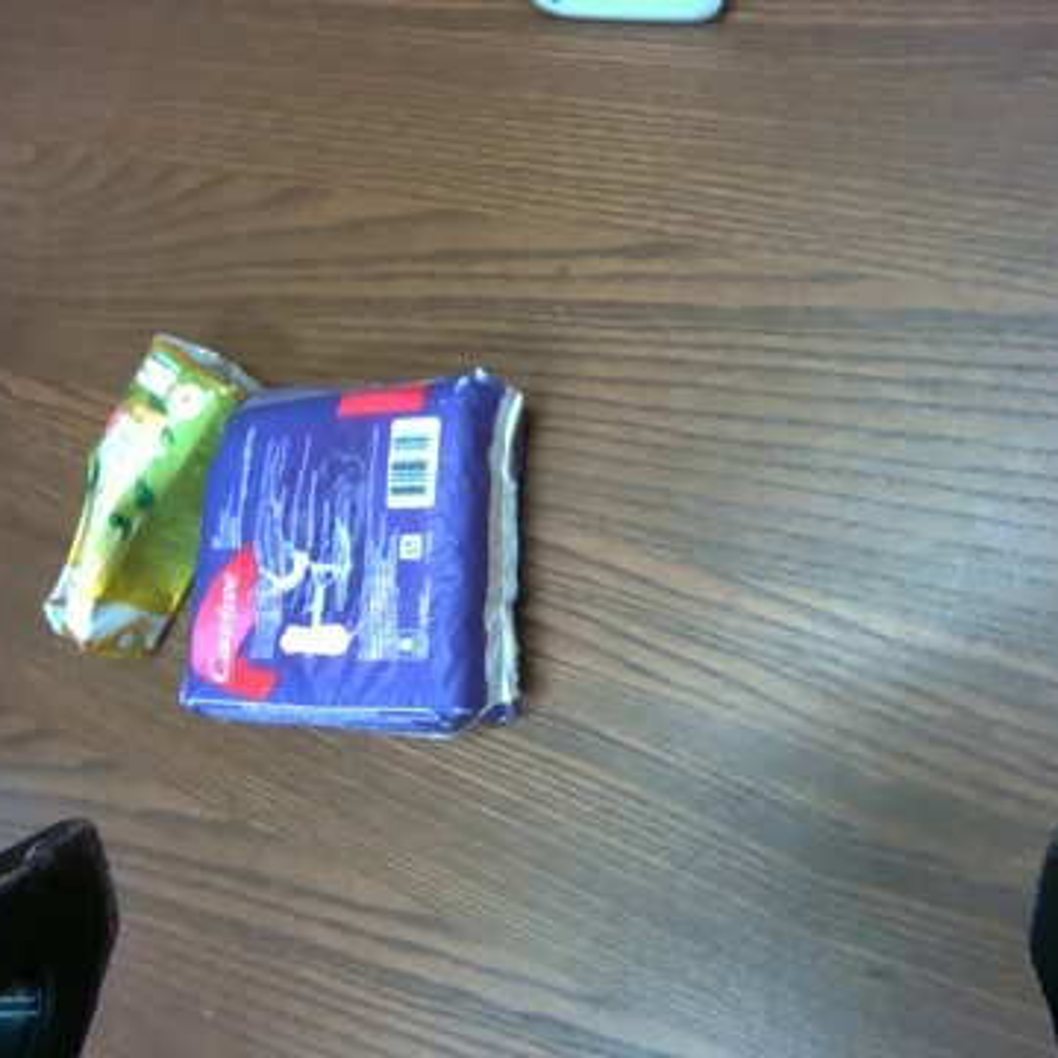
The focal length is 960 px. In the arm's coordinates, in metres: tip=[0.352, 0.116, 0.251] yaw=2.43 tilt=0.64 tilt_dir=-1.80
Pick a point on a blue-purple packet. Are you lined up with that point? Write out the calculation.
Blue-purple packet: pixel (357, 553)
Spot straight below the gripper: (807, 711)
Offset right in the image ≈ -0.149 m
Offset up in the image ≈ 0.055 m
Image right, in the arm's axes = (cos(yaw), sin(yaw)) = (cos(2.43), sin(2.43)) = (-0.757, 0.653)
Image up, in the arm's axes = (-sin(yaw), cos(yaw)) = (-0.653, -0.757)
Move = offset right × image right + offset up × image up = -0.149 × (-0.757, 0.653) + 0.055 × (-0.653, -0.757) = (0.077, -0.139) m
Target = tip + move = (0.352, 0.116) + (0.077, -0.139) = (0.429, -0.023) m
Distance to move = √(0.077² + (-0.139)²) = 0.159 m
Lined up (within 0.02 m)? 0.159 ≥ 0.02, so no
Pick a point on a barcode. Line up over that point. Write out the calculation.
Barcode: pixel (415, 430)
Spot straight below the gripper: (807, 711)
Offset right in the image ≈ -0.129 m
Offset up in the image ≈ 0.099 m
Image right, in the arm's axes = (cos(yaw), sin(yaw)) = (cos(2.43), sin(2.43)) = (-0.757, 0.653)
Image up, in the arm's axes = (-sin(yaw), cos(yaw)) = (-0.653, -0.757)
Move = offset right × image right + offset up × image up = -0.129 × (-0.757, 0.653) + 0.099 × (-0.653, -0.757) = (0.033, -0.159) m
Target = tip + move = (0.352, 0.116) + (0.033, -0.159) = (0.385, -0.043) m
Distance to move = √(0.033² + (-0.159)²) = 0.162 m
Already lined up (within 0.02 m)? 0.162 ≥ 0.02, so no
